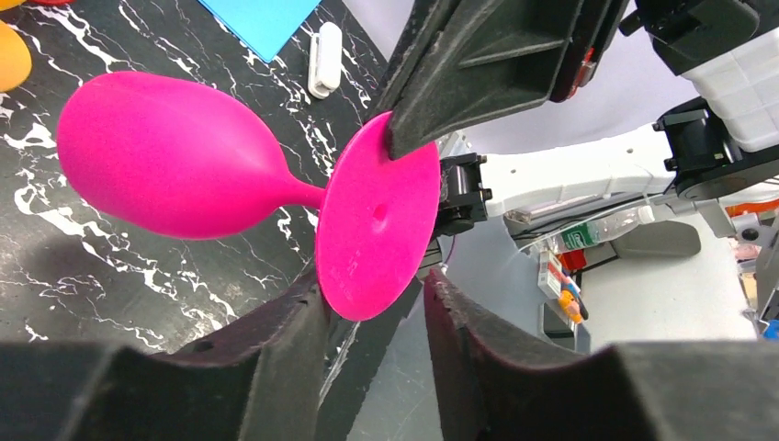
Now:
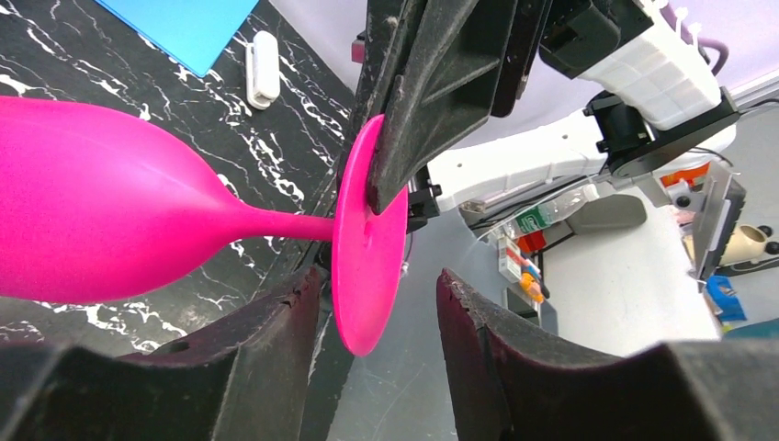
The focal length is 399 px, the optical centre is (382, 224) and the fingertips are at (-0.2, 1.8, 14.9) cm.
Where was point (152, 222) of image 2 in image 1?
[218, 180]
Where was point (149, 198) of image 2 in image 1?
[216, 160]
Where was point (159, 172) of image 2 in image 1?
[226, 139]
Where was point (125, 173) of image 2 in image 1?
[199, 136]
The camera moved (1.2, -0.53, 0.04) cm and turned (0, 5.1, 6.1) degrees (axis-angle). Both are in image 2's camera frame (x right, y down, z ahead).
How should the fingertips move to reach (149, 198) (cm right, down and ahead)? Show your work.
Same point in image 1: (216, 160)
Lens distortion: too large to triangulate
Depth by eye ≈ 13.6 cm
Right of the camera = (x - centre x) · depth / focal length = (149 - 382) · 13.6 / 399 = -7.9 cm
Down from the camera = (y - centre y) · depth / focal length = (198 - 224) · 13.6 / 399 = -0.9 cm
Offset = (right, down, depth) - fingertips = (-7.9, -0.9, 13.6) - (-0.2, 1.8, 14.9) = (-7.7, -2.7, -1.3) cm
Is that point where the fingertips would close? no
